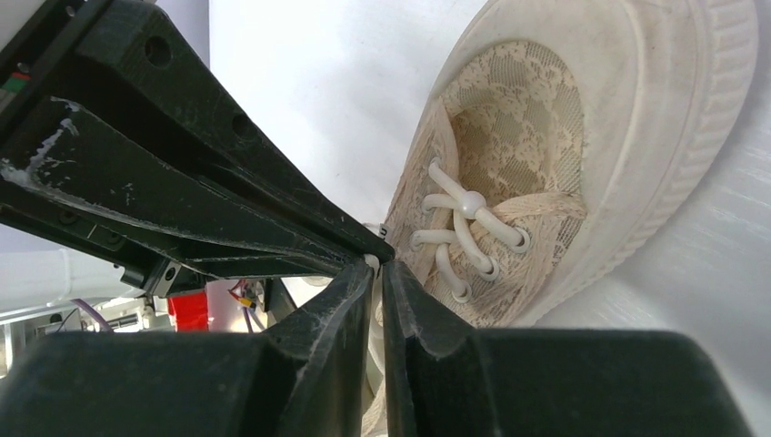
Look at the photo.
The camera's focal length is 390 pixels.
How far across, left or right, is the shoe near column 590, row 91 from the jaws? Use centimetres. Leave out the unit. Count left as positive.
Answer:
-6
Quick one: depth of the shoe near column 590, row 91? Use centimetres. Leave out the unit.
Answer:
10
